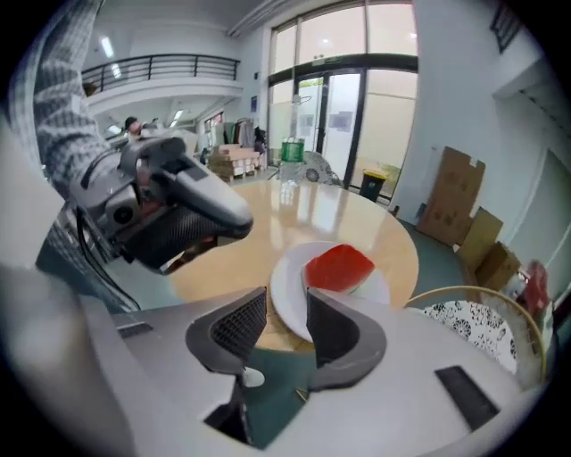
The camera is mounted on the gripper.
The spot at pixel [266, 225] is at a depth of 26.4 centimeters.
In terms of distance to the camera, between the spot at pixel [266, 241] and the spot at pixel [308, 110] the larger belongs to the spot at pixel [308, 110].
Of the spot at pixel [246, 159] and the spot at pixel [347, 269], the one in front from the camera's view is the spot at pixel [347, 269].
